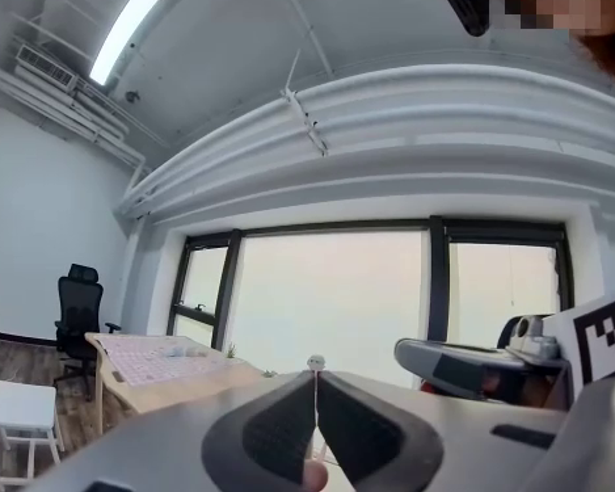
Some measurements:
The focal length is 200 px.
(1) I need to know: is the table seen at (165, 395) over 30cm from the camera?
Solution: Yes
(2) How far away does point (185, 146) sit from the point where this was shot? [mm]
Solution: Estimated at 2442mm.
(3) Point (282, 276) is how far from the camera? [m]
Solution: About 1.618m.
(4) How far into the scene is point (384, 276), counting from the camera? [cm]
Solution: That's 125.8cm.
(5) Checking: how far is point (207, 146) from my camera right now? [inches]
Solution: 45.3in, roughly.
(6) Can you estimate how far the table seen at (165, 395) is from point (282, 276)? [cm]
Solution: About 118.5cm apart.
